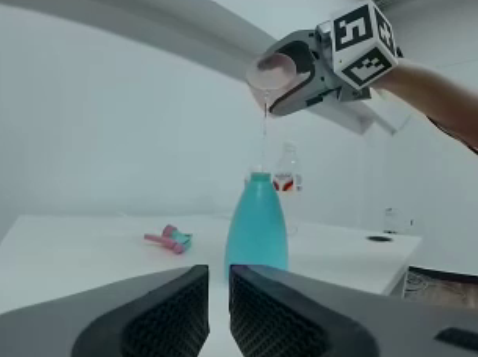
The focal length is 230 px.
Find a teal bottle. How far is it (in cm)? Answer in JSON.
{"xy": [256, 240], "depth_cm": 24.0}
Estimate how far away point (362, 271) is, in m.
0.299
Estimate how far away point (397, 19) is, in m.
2.049
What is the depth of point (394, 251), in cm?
38.4
